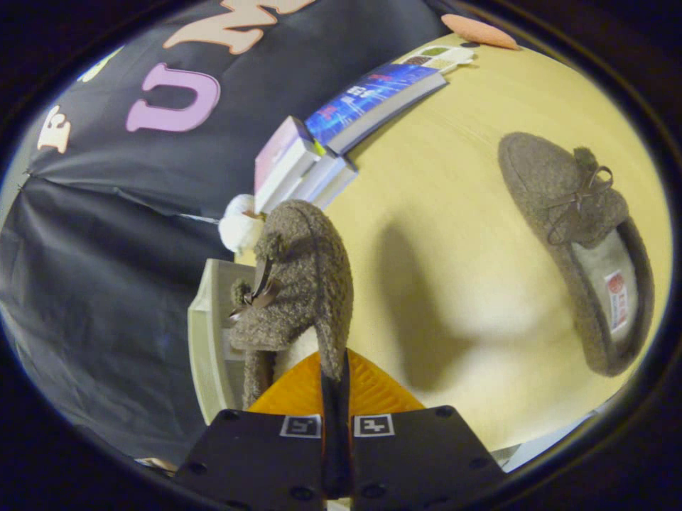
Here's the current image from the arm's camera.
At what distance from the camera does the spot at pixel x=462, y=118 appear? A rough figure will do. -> Roughly 24 centimeters
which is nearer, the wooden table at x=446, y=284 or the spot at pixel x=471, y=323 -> The spot at pixel x=471, y=323
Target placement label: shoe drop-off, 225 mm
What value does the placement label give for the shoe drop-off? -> The label gives 225 mm for the shoe drop-off.
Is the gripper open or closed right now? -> Closed, pinching a shoe
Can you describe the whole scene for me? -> A gripper with orange fingers holds a fuzzy brown shoe above a pale yellow tabletop, and a matching shoe lies on the right. Books and a few other items sit along the far side of the table. Behind them hangs a black cloth with large colourful letters on it.
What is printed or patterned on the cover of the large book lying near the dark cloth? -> Its cover is bright blue with lighter glowing lines and some white lettering.
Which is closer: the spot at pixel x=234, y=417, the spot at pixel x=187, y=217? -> The spot at pixel x=234, y=417
